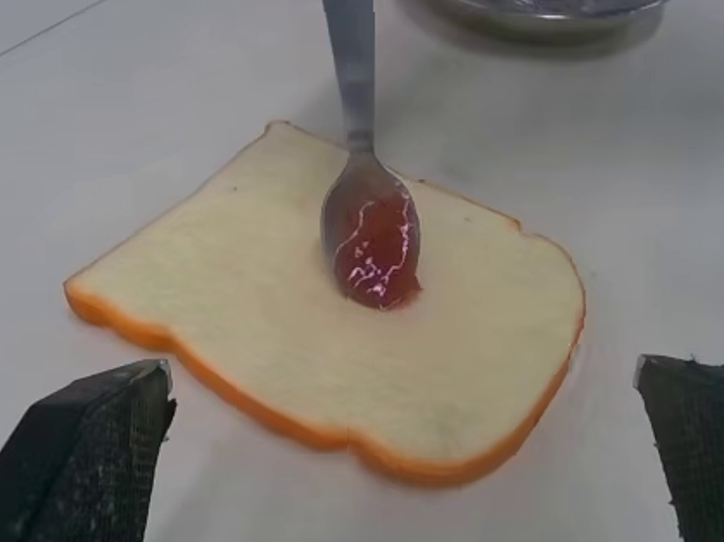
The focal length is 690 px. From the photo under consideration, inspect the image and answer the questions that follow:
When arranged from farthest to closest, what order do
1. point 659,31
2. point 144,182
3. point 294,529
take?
point 659,31 > point 144,182 > point 294,529

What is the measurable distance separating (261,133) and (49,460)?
23.2 cm

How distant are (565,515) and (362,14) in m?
0.15

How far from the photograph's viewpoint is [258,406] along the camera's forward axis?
18.2cm

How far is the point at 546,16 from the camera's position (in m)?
0.32

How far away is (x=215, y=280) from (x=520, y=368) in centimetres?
9.6

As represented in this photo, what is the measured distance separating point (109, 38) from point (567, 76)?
0.22 m

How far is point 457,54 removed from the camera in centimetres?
33.4

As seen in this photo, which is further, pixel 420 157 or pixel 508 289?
pixel 420 157

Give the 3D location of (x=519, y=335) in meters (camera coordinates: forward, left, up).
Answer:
(0.194, -0.044, -0.019)

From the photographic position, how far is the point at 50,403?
7.6cm

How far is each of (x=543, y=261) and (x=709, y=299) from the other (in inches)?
2.33

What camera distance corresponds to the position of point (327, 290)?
0.699 feet

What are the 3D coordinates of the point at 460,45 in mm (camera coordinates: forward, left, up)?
(341, -47, 108)

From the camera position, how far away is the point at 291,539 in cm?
16.2

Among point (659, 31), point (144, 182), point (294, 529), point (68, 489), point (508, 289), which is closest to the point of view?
point (68, 489)

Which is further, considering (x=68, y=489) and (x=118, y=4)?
(x=118, y=4)

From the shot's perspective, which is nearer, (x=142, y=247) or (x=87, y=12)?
(x=142, y=247)

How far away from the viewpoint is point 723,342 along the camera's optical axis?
0.21m

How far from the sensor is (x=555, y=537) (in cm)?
16.4

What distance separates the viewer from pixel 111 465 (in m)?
0.08

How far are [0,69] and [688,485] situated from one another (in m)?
0.34

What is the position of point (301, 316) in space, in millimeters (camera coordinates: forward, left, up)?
(206, 18, -14)
